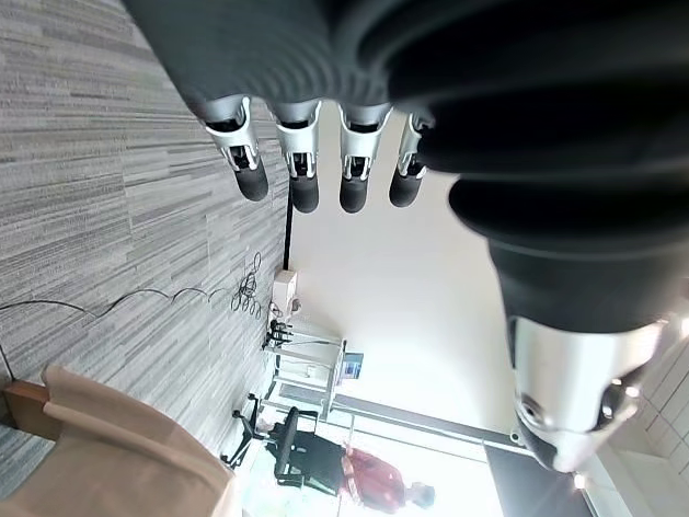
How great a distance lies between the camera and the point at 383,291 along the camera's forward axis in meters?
2.311

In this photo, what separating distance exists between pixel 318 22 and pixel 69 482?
0.683m

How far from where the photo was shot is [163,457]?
1.803ft

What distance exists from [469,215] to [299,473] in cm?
236.9

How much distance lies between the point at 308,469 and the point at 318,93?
7.853ft

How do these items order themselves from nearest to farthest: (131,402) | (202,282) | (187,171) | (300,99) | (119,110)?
(300,99)
(131,402)
(119,110)
(187,171)
(202,282)

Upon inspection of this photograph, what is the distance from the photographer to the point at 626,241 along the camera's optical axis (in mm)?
53

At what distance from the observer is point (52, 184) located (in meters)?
0.677

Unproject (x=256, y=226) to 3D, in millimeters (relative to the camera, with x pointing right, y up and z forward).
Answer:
(-436, 159, 1727)

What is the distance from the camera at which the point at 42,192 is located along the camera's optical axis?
0.661 meters

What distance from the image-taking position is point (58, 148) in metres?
0.678

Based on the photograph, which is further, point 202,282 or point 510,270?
point 202,282

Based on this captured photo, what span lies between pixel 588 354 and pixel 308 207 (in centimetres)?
13.2

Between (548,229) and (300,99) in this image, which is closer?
(548,229)

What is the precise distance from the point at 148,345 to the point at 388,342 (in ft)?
5.601

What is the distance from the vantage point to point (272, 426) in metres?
2.278

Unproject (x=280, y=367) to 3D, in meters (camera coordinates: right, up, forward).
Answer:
(-0.502, -0.867, 2.665)

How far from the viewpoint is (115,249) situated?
0.861 meters

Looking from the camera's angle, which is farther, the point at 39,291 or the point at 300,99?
the point at 39,291

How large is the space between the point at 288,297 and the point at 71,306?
1501 millimetres

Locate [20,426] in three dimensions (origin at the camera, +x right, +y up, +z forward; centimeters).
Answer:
(-62.7, -32.6, 64.9)

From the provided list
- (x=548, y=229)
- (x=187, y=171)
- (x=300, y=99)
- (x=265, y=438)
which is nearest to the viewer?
(x=548, y=229)

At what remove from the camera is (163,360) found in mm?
1135
